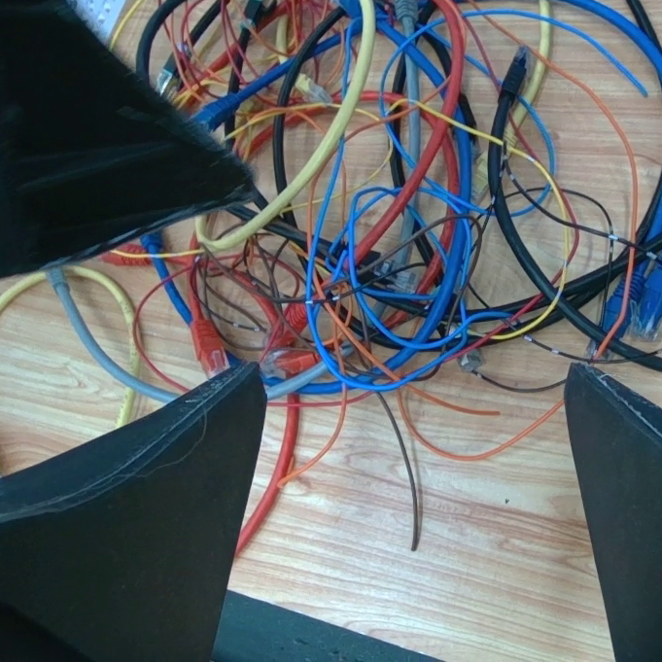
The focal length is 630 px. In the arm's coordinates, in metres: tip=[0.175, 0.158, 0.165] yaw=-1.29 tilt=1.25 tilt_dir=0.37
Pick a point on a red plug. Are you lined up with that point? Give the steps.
Red plug: at (204, 334)
Spot straight below the gripper: (509, 457)
Gap right in the image ≈ -0.155 m
Gap up in the image ≈ 0.068 m
Image right, in the arm's axes = (cos(yaw), sin(yaw)) = (cos(-1.29), sin(-1.29)) = (0.277, -0.961)
Image up, in the arm's axes = (-sin(yaw), cos(yaw)) = (0.961, 0.277)
Move = gap right × image right + gap up × image up = -0.155 × (0.277, -0.961) + 0.068 × (0.961, 0.277) = (0.022, 0.168) m
New position = tip + move = (0.175, 0.158) + (0.022, 0.168) = (0.197, 0.326) m
Distance to move = √(0.022² + 0.168²) = 0.169 m
Lined up (within 0.02 m)? 0.169 ≥ 0.02, so no
